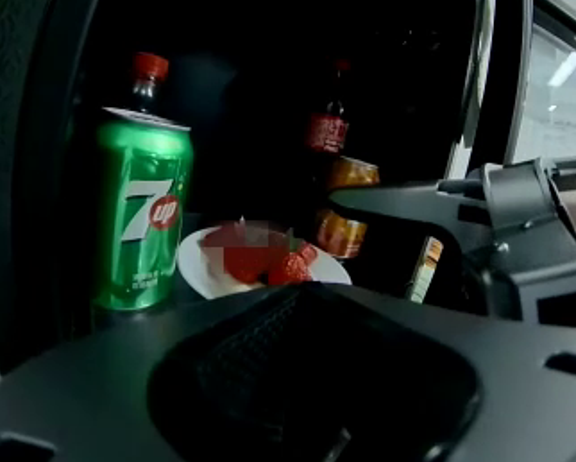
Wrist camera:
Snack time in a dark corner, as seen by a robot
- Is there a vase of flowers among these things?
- No, there is no vase of flowers in view.
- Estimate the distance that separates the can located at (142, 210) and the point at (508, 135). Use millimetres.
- ~316 mm.
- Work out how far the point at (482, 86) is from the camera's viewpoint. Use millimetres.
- ~245 mm.
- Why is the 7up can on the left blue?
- The 7up can on the left is actually green, not blue.
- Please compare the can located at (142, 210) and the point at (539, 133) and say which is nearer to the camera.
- The can located at (142, 210).
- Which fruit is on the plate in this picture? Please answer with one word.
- Strawberries
